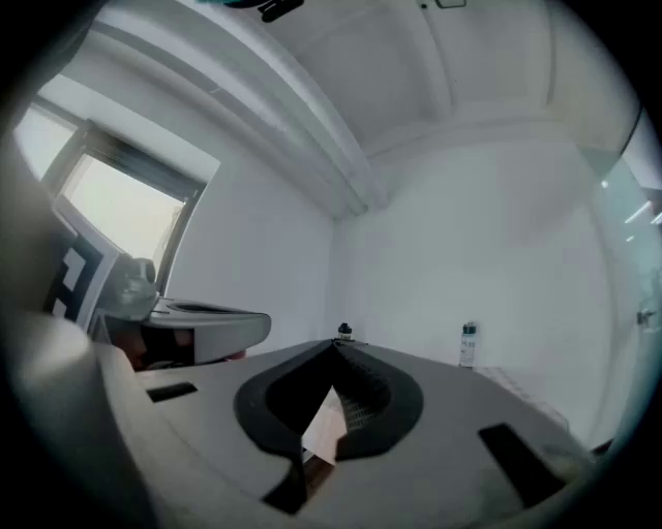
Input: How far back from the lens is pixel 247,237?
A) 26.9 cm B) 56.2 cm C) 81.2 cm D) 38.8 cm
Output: C)
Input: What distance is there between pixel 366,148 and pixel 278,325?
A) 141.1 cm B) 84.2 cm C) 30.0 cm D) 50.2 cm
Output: A)
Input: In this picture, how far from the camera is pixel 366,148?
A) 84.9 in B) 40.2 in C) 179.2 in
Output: B)
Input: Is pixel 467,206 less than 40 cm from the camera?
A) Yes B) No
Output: B)
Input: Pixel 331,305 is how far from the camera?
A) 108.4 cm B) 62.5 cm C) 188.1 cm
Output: A)
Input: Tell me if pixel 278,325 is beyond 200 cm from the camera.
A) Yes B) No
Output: B)
